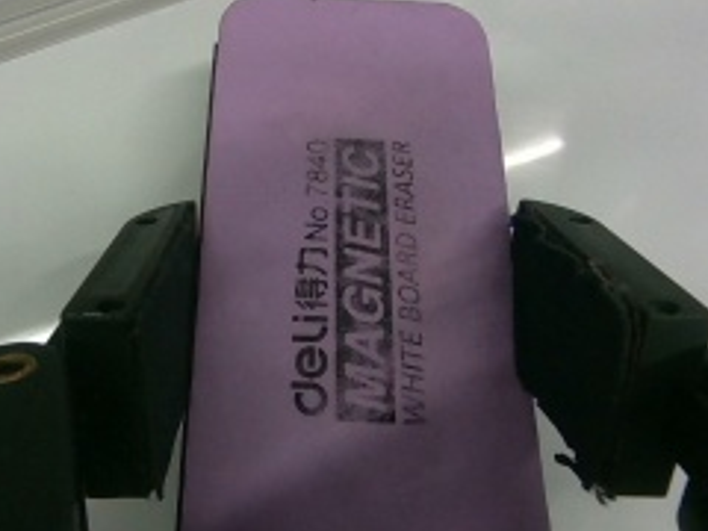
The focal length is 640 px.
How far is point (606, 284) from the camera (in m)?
0.072
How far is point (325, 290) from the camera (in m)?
0.088
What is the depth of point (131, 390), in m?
0.070
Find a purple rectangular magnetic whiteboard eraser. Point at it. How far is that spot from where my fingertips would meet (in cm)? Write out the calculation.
Where the fingertips would meet: pixel (349, 273), depth ≈ 11.4 cm
Purple rectangular magnetic whiteboard eraser: pixel (361, 473), depth ≈ 7.8 cm
Ahead = object depth − fingertip depth = 7.8 − 11.4 = -3.6 cm
Right of the fingertips ≈ -0.2 cm
Down from the fingertips ≈ 2.2 cm
Total distance = √(ahead² + right² + down²) = √((-3.6)² + (-0.2)² + 2.2²) = 4.2 cm
